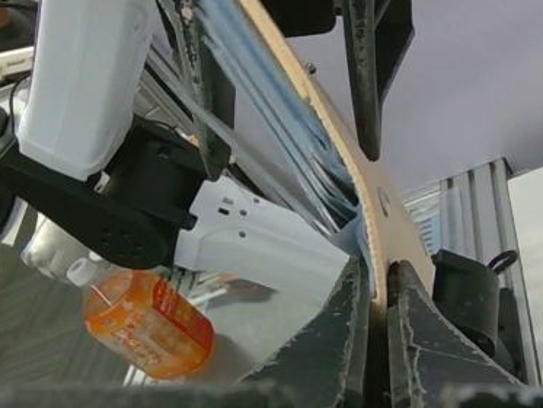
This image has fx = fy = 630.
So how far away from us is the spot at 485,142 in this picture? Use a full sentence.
The spot at 485,142 lies at roughly 75.7 centimeters from the camera.
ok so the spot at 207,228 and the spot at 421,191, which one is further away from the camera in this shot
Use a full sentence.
Of the spot at 207,228 and the spot at 421,191, the camera is farther from the spot at 421,191.
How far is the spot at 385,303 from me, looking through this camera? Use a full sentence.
The scene depth at the spot at 385,303 is 11.2 centimeters.
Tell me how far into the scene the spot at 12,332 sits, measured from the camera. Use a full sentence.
The camera sees the spot at 12,332 at a depth of 332.0 centimeters.
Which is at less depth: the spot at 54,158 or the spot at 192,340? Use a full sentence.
Of the spot at 54,158 and the spot at 192,340, the lower depth value goes to the spot at 54,158.
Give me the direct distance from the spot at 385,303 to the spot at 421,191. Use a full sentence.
The actual distance between the spot at 385,303 and the spot at 421,191 is close to 73.0 centimeters.
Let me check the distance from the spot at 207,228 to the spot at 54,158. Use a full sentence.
The segment joining the spot at 207,228 and the spot at 54,158 has a length of 11.0 centimeters.
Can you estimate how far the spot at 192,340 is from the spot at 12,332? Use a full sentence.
The distance from the spot at 12,332 to the spot at 192,340 is 277.3 centimeters.
